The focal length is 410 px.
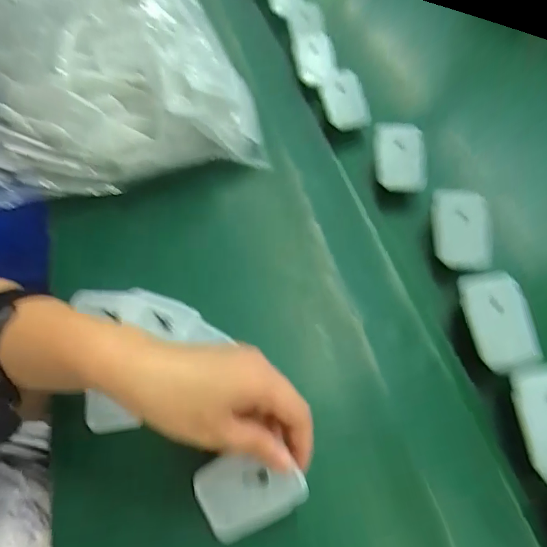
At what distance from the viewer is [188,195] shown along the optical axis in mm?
415

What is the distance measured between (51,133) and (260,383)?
300 millimetres

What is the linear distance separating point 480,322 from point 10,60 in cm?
50.2

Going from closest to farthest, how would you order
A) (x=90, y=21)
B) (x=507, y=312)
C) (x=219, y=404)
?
(x=219, y=404), (x=507, y=312), (x=90, y=21)

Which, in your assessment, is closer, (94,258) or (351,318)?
(351,318)

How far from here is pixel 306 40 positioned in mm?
499

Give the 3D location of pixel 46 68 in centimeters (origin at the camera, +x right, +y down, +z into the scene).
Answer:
(-21.9, -19.7, 39.9)

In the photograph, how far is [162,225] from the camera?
42.3cm

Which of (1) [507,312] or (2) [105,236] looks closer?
(1) [507,312]

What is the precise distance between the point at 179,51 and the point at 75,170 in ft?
0.469

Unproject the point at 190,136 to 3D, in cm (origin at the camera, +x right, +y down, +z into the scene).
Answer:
(-7.3, -12.0, 36.2)

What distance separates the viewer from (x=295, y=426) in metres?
0.248

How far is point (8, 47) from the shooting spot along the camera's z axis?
411 mm

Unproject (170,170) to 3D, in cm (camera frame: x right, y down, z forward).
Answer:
(-9.9, -9.9, 39.5)

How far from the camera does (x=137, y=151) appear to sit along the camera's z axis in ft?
1.228

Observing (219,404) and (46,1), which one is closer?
(219,404)

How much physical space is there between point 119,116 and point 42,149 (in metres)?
0.078

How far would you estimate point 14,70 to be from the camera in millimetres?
425

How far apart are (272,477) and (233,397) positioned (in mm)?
70

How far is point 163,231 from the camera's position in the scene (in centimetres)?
42.7

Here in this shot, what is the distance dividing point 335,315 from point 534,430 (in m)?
0.158

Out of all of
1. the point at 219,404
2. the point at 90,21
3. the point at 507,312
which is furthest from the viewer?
the point at 90,21

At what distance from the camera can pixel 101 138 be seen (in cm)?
36.7
